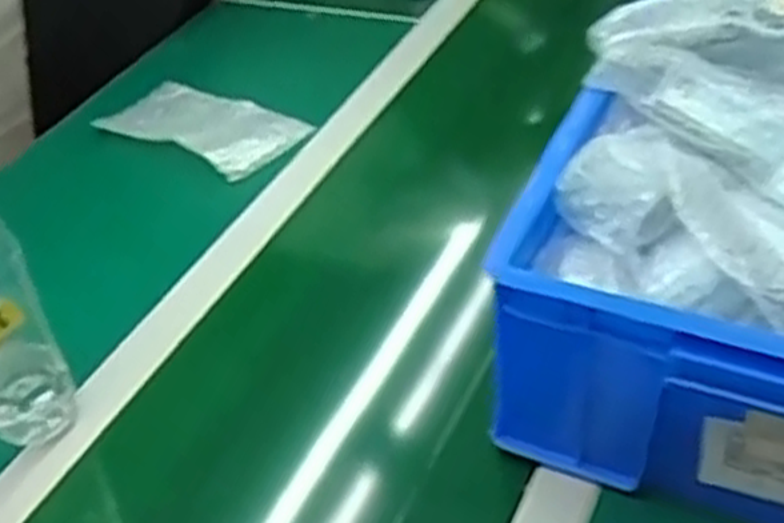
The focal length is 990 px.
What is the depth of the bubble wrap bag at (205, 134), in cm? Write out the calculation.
Edge pixels: (91, 123), (316, 130)
True span ≈ 24.1 cm
Apparent span = √((316 − 91)² + (130 − 123)²) = 225 px
Depth = focal length × true span ÷ apparent span = 990 × 24.1 ÷ 225 = 106.0 cm
